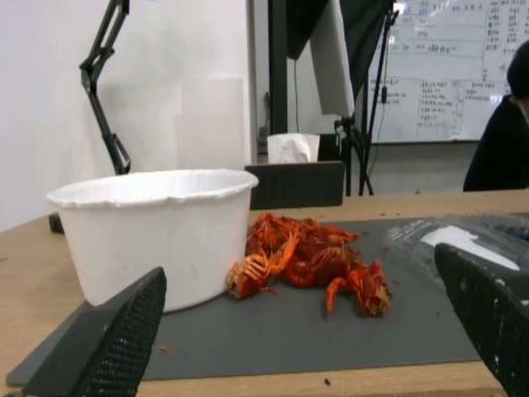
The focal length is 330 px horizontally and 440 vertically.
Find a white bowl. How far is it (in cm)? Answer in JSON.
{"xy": [155, 229], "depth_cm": 29.3}
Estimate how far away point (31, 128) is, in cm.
81.5
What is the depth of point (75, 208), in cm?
29.1
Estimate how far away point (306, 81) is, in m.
2.726
